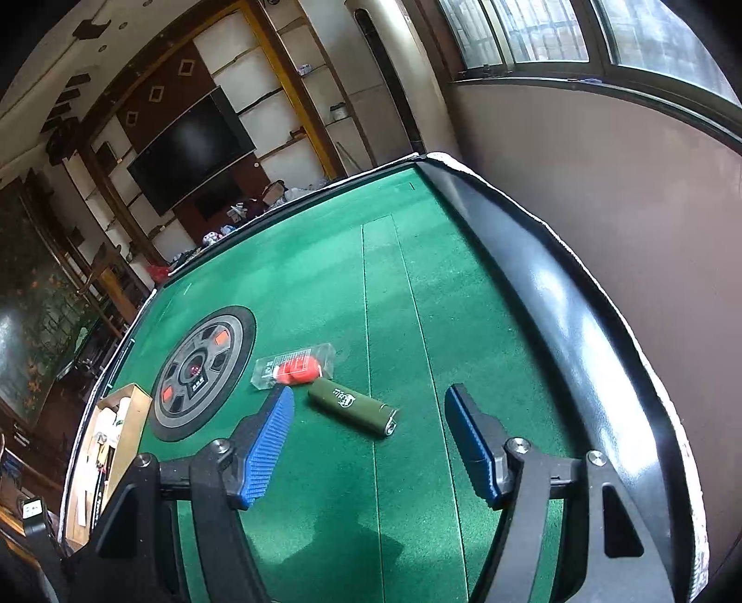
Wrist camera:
Operator: gripper aperture needed for the olive-green cylinder in centimetres?
Robot: 2.1 centimetres.
Operator: depth of the olive-green cylinder
Options: 9.9 centimetres | 35.8 centimetres | 18.8 centimetres
Robot: 18.8 centimetres
